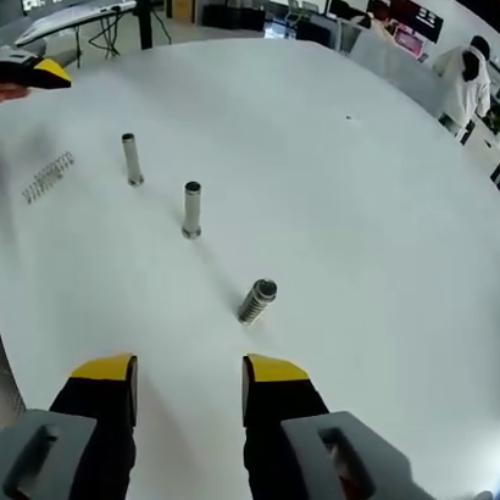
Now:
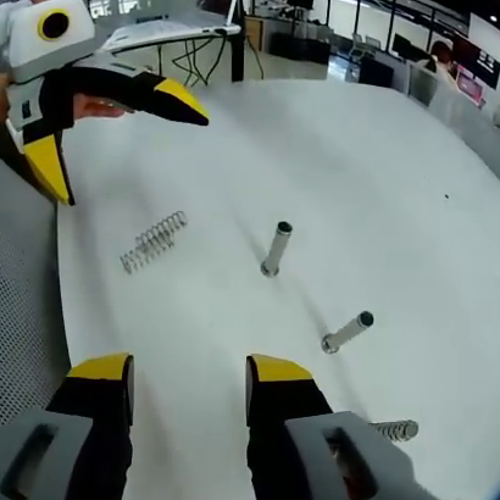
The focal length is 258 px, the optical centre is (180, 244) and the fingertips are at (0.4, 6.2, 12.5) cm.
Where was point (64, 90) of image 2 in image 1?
out of view
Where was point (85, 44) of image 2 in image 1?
out of view
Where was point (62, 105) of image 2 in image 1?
out of view
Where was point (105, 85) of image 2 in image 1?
[7, 74]
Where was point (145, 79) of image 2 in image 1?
[31, 63]
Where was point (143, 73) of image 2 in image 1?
[30, 59]
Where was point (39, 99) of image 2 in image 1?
out of view
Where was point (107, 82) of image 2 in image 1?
[9, 70]
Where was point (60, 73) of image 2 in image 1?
out of view
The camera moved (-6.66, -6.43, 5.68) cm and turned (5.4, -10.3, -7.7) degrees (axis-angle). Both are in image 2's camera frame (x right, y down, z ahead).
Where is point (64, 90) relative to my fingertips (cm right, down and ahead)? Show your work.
Same point in image 1: out of view, so can't triangulate
Estimated depth ≈ 18.1 cm
Right of the camera ≈ -10.3 cm
Down from the camera ≈ -13.5 cm
From the fingertips = (right, down, depth) − fingertips = (-10.3, -13.5, 18.1) − (0.4, 6.2, 12.5) = (-10.7, -19.7, 5.6) cm
Between the fingers? no
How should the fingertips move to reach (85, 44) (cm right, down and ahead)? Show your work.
Same point in image 1: out of view, so can't triangulate
Estimated depth ≈ 15.5 cm
Right of the camera ≈ -7.9 cm
Down from the camera ≈ -16.5 cm
From the fingertips = (right, down, depth) − fingertips = (-7.9, -16.5, 15.5) − (0.4, 6.2, 12.5) = (-8.3, -22.7, 3.0) cm
Between the fingers? no
